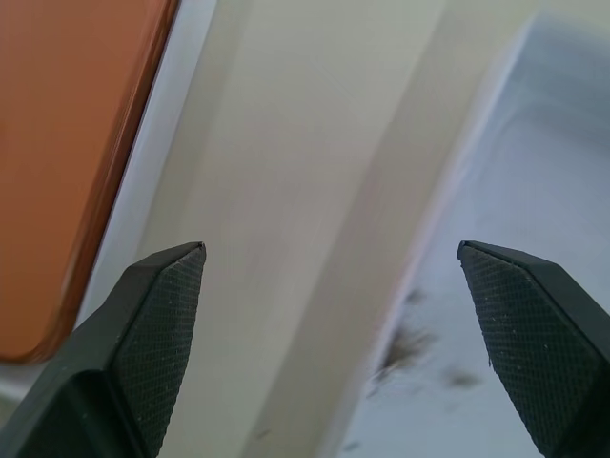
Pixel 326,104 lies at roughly 14 centimeters from the camera.
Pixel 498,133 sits 13 centimeters from the camera.
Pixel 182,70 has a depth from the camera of 14 centimeters.
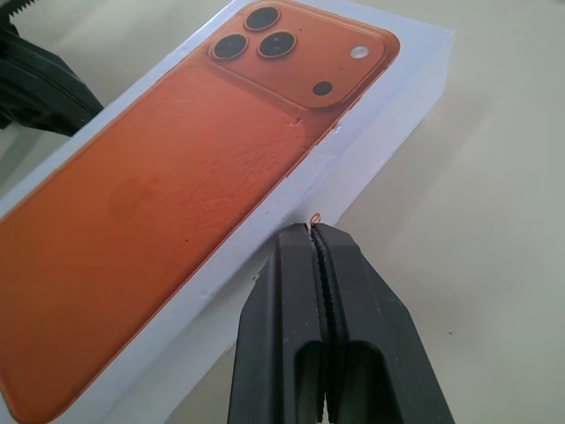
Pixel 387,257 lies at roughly 13 centimeters from the camera.
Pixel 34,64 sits 15 centimeters from the camera.
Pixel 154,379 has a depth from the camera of 9 centimeters.
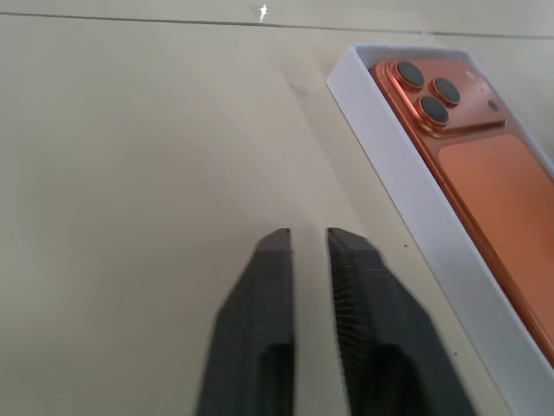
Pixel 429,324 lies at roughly 6 centimeters from the camera.
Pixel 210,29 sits 15 centimeters from the camera.
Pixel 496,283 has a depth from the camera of 11 centimeters.
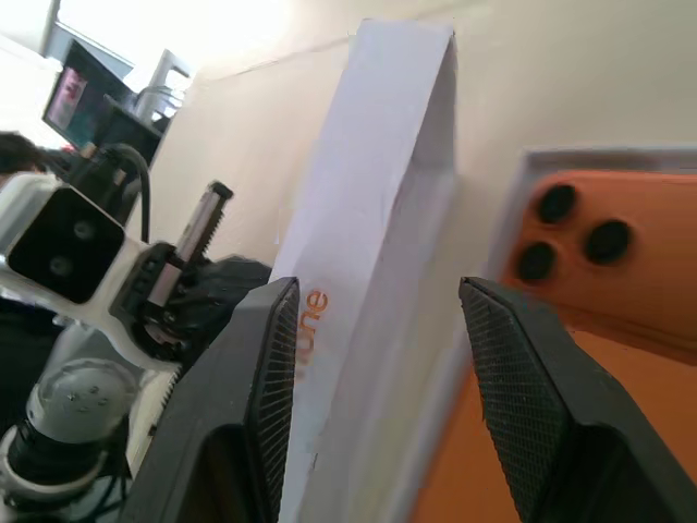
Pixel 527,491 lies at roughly 7 centimeters from the camera.
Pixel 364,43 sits 13 centimeters from the camera.
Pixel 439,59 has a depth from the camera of 12 centimeters.
